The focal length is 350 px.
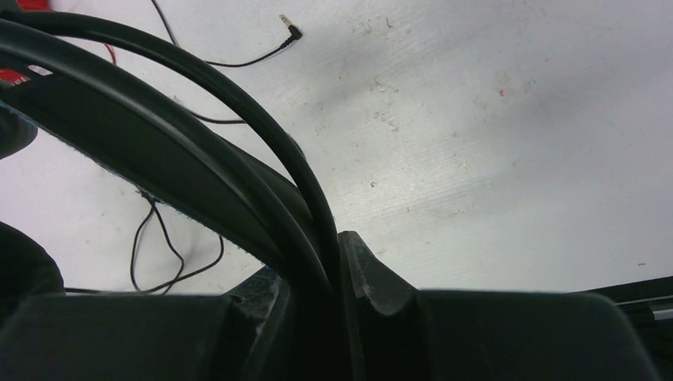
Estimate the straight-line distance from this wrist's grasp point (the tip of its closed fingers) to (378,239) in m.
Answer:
0.251

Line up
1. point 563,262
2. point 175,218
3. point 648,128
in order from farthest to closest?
1. point 175,218
2. point 563,262
3. point 648,128

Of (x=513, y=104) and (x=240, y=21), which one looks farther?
(x=240, y=21)

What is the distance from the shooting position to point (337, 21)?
324 mm

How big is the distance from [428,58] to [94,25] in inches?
11.00

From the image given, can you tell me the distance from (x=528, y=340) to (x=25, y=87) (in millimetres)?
99

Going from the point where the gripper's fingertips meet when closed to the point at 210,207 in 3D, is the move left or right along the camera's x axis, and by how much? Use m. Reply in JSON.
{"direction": "left", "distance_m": 0.024}

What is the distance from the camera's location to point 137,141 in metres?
0.075

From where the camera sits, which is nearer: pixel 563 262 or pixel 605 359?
pixel 605 359

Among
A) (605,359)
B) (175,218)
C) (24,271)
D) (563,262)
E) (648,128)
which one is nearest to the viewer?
(605,359)

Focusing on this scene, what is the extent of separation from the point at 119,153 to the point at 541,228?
0.365 m

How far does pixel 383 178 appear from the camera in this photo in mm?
365

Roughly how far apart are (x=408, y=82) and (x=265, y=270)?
27.5 cm

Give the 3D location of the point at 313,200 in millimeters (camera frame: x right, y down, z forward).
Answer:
(-6, 3, 104)

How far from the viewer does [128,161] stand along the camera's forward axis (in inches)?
2.86

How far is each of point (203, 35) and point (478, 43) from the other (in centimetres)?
27.7

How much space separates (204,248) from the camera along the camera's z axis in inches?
18.70

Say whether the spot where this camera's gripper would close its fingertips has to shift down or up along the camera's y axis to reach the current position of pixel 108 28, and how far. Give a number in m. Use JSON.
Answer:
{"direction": "up", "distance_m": 0.060}

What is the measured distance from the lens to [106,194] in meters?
0.494

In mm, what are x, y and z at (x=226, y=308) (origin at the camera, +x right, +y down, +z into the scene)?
(-12, 13, 37)

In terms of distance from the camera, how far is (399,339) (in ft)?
0.141

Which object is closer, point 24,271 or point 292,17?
point 24,271

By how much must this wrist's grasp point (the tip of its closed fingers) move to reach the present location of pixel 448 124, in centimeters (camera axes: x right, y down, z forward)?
(11.2, -8.1, 17.7)

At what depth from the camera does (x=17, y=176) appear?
21.09 inches

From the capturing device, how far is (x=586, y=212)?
31.8 centimetres

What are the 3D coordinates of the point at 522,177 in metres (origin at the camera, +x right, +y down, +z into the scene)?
(0.178, -0.012, 0.324)

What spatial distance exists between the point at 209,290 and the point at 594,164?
0.489 meters
